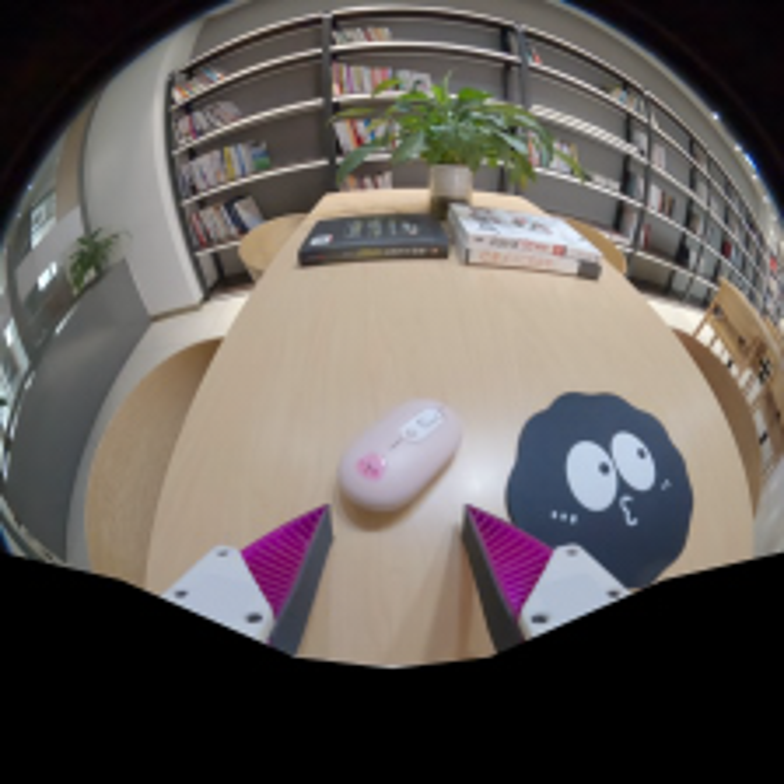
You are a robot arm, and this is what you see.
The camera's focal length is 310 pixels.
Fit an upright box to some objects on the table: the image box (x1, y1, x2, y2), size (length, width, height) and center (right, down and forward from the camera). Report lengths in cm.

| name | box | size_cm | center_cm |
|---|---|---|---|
| pink computer mouse | [340, 399, 462, 511] | [9.7, 5.2, 3.7] | [0.8, 4.6, 21.5] |

